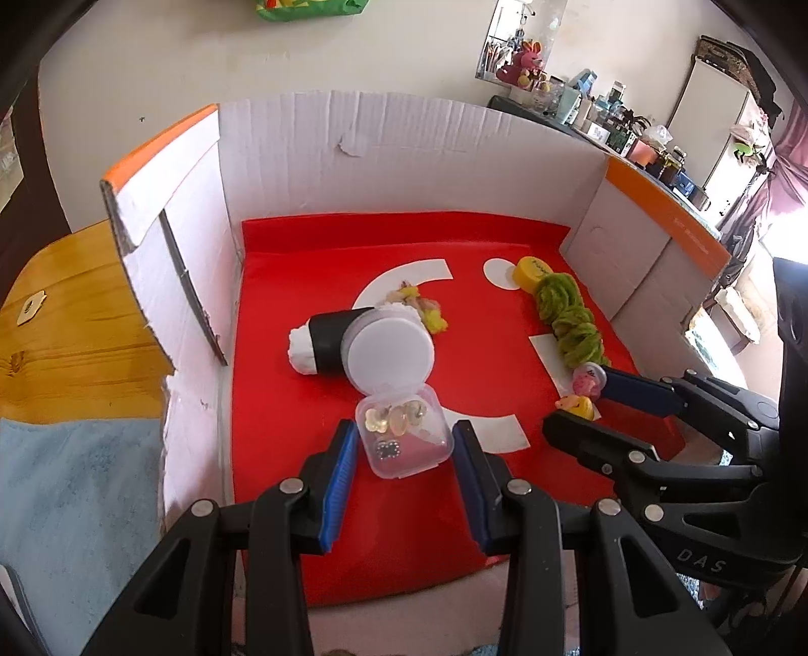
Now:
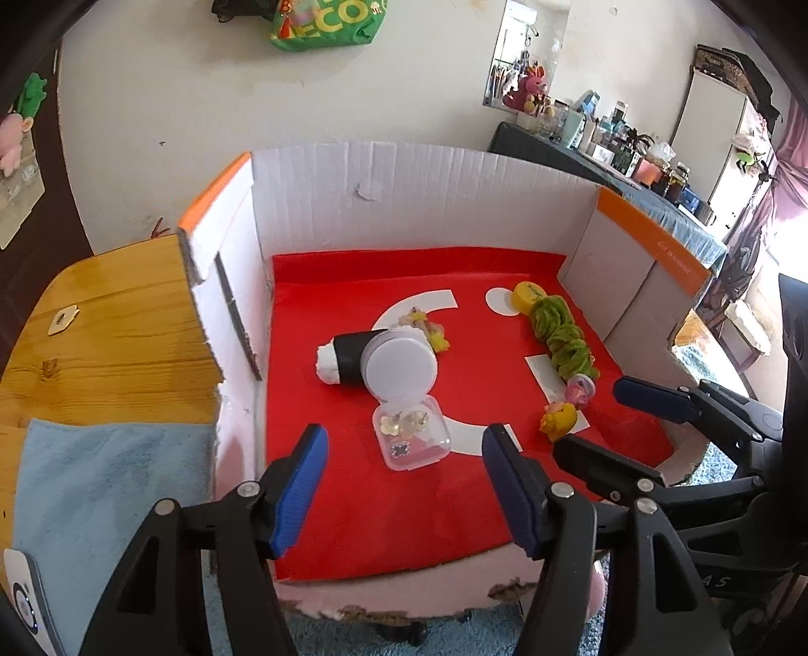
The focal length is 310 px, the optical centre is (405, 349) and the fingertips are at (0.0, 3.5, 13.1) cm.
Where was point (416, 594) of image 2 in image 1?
[413, 624]
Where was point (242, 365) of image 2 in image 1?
[200, 349]
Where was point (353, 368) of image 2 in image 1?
[332, 355]
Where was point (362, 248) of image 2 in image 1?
[345, 210]
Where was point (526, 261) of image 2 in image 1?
[527, 231]
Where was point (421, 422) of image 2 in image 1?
[417, 414]
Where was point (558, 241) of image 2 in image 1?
[561, 210]
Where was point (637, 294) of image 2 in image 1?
[648, 273]
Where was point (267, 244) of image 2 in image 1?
[236, 207]
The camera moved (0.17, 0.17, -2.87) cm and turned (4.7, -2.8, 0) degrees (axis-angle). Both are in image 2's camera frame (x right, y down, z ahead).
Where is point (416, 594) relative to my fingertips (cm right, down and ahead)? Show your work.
Match in image 1: (413, 624)
Lens distortion: too large to triangulate
Depth by eye: about 8.8 cm
Right of the camera: about 0.4 cm
Down from the camera: about 9.1 cm
Offset = (right, down, depth) - fingertips = (0.4, 9.1, 8.8) - (0.0, 3.5, 13.1) = (0.4, 5.6, -4.3) cm
If I closed now, would that point be between the fingertips? no
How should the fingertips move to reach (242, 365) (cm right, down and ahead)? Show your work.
Match in image 1: (200, 349)
Lens distortion: too large to triangulate
Depth by eye: about 14.8 cm
Right of the camera: about -8.6 cm
Down from the camera: about 0.8 cm
Offset = (right, down, depth) - fingertips = (-8.6, 0.8, 14.8) - (0.0, 3.5, 13.1) = (-8.6, -2.7, 1.7) cm
If I closed now, would that point be between the fingertips? no
